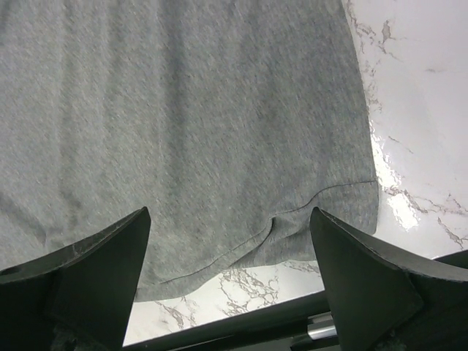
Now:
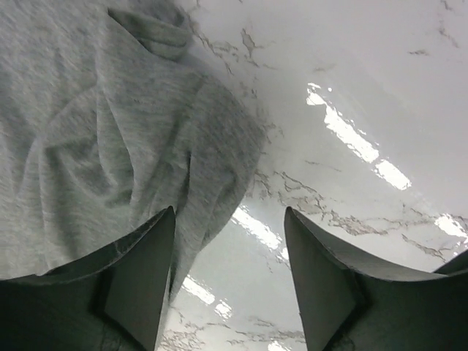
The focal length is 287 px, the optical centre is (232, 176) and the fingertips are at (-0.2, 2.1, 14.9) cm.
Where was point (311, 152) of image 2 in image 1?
[396, 132]
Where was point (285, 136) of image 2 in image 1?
[382, 112]
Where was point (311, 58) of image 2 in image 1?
[429, 60]
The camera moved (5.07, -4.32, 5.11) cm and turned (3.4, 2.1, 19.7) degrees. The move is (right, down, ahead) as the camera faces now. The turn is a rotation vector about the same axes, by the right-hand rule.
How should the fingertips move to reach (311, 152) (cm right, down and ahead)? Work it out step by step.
In image 1: (396, 132)
Lens distortion: small
Corrected for the turn = (396, 132) rotated by (-3.4, -2.1, -19.7) degrees = (360, 100)
Shift in y = 100 - 152 = -52 px
Pixels from centre = 100 - 176 = -76 px
Depth = (focal length * move down - pixels from centre * move ahead) / shift = (287 * (-4.32) - (-76) * 5.11) / (-52) = (-1239.84 - (-388.36)) / (-52) = -851.48 / (-52) = 16.4 cm
Right of the camera = (x - centre x) * depth / focal length = (311 - 232) * 16.4 / 287 = 4.5 cm
Down from the camera = (y - centre y) * depth / focal length = (152 - 176) * 16.4 / 287 = -1.4 cm
Offset = (right, down, depth) - fingertips = (4.5, -1.4, 16.4) - (-0.2, 2.1, 14.9) = (4.7, -3.5, 1.5) cm
Between the fingers? no
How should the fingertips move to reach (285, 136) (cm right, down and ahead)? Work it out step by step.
In image 1: (382, 112)
Lens distortion: small
Corrected for the turn = (382, 112) rotated by (-3.4, -2.1, -19.7) degrees = (340, 87)
Shift in x = 340 - 285 = 55 px
Pixels from centre = 340 - 232 = 108 px
Depth = (focal length * move right - pixels from centre * move ahead) / shift = (287 * 5.07 - 108 * 5.11) / 55 = (1455.09 - 551.88) / 55 = 903.21 / 55 = 16.4 cm
Right of the camera = (x - centre x) * depth / focal length = (285 - 232) * 16.4 / 287 = 3.0 cm
Down from the camera = (y - centre y) * depth / focal length = (136 - 176) * 16.4 / 287 = -2.3 cm
Offset = (right, down, depth) - fingertips = (3.0, -2.3, 16.4) - (-0.2, 2.1, 14.9) = (3.2, -4.4, 1.5) cm
Between the fingers? no
